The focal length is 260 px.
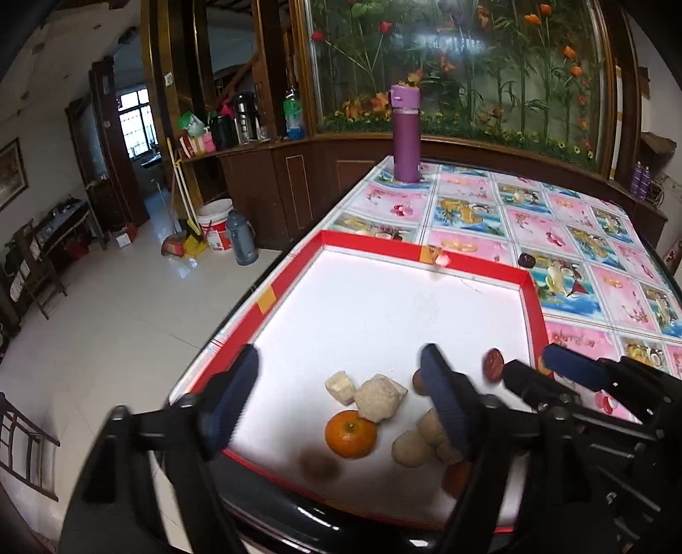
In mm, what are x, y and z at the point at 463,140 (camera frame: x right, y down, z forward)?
(629, -707, 1076)

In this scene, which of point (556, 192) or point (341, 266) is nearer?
point (341, 266)

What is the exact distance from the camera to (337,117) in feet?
4.210

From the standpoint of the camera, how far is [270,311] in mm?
247

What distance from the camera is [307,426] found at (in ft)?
0.547

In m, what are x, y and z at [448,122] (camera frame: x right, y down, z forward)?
(0.583, -0.841, 1.118)

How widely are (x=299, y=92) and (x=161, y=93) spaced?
1.182 meters

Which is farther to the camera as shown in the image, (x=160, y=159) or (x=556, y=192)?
(x=160, y=159)

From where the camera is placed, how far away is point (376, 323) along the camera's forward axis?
0.782ft

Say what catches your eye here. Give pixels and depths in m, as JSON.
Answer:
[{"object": "red tray", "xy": [426, 253], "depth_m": 0.282}]

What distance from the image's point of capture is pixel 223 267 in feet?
5.511

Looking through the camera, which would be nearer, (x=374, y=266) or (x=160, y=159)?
(x=374, y=266)

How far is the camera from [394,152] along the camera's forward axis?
52.6 cm

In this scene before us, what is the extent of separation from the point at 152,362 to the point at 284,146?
1380 mm

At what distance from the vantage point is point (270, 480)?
132mm

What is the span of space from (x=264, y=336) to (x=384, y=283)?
0.449ft

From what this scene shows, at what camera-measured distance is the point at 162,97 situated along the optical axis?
1.278m

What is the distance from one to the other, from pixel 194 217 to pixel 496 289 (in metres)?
2.072
